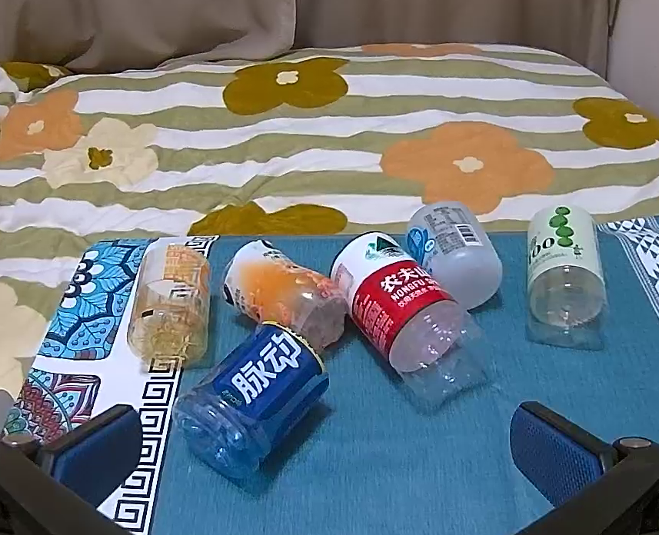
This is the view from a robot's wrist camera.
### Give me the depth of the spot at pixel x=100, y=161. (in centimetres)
about 104.0 cm

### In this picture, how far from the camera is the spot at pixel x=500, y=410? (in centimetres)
about 37.8 cm

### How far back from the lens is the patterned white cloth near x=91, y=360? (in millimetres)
about 427 mm

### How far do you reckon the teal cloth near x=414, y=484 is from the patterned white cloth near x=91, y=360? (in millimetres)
about 265 mm

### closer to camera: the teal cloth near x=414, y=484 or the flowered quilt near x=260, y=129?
the teal cloth

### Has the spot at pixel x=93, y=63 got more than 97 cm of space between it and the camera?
yep

